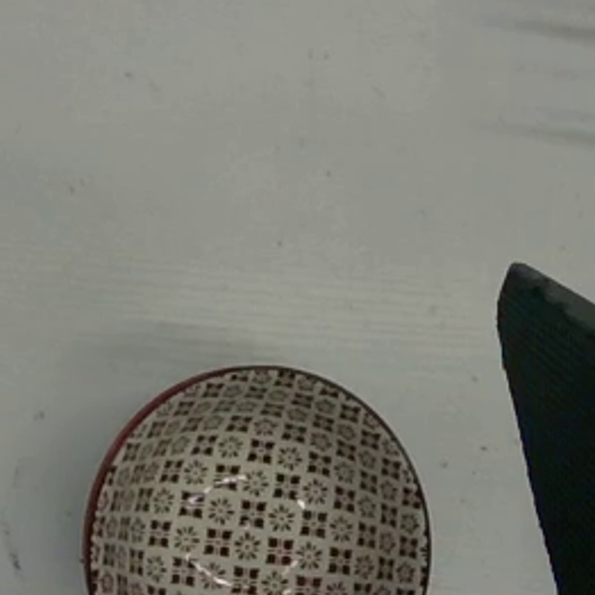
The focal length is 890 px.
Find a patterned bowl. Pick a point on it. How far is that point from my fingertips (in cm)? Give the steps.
Where the fingertips would meet: at (220, 328), depth ≈ 14.8 cm
Patterned bowl: at (257, 543), depth ≈ 34.2 cm
Forward = object depth - fingertip depth = 34.2 - 14.8 = 19.4 cm
Right of the fingertips ≈ 0.4 cm
Down from the fingertips ≈ 11.6 cm
Distance = √(forward² + right² + down²) = √(19.4² + 0.4² + 11.6²) = 22.6 cm
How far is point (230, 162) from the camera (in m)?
0.41
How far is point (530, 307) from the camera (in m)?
0.13
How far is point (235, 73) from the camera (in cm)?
41.7
